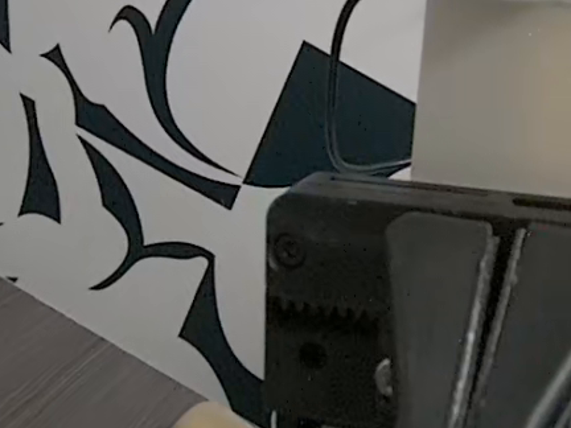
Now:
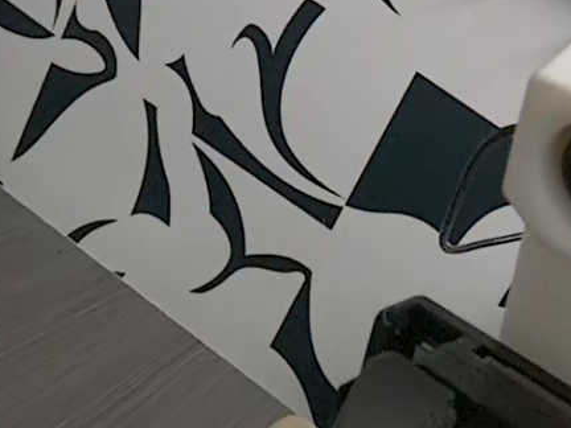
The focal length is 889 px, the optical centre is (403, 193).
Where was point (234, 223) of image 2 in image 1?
[129, 214]
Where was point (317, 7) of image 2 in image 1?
out of view
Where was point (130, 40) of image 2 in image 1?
out of view
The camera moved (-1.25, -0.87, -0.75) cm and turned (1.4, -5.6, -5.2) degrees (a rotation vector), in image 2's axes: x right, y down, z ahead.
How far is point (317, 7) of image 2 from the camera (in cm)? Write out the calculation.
Match in image 1: out of view, so can't triangulate
Estimated depth ≈ 79.7 cm
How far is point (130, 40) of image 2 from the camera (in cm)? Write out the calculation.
Match in image 1: out of view, so can't triangulate
Estimated depth ≈ 85.6 cm
